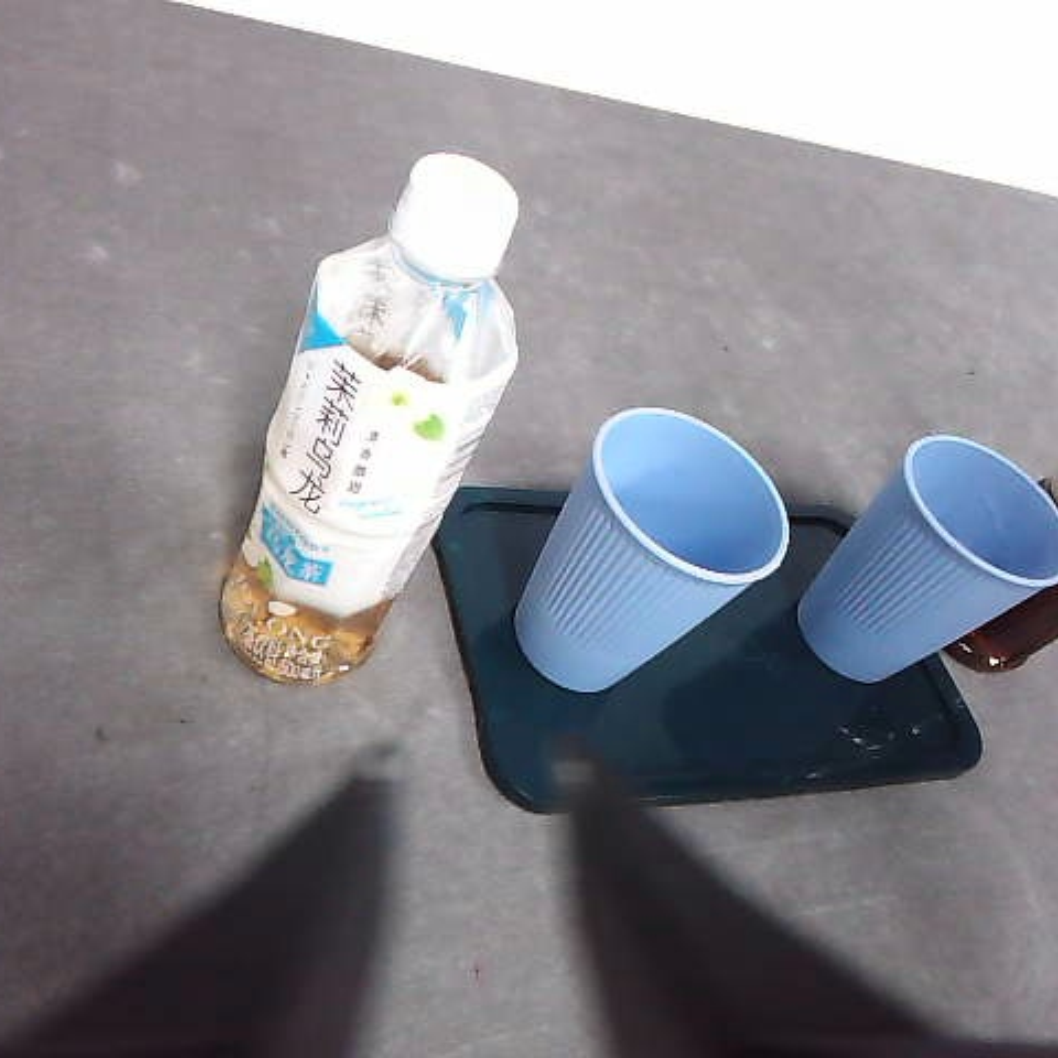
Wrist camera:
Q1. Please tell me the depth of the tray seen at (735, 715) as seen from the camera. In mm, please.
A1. 456 millimetres

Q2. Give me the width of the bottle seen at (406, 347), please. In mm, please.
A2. 58 millimetres

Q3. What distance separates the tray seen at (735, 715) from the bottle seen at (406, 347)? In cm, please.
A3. 26.6 centimetres

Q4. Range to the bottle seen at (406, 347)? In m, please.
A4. 0.271 metres

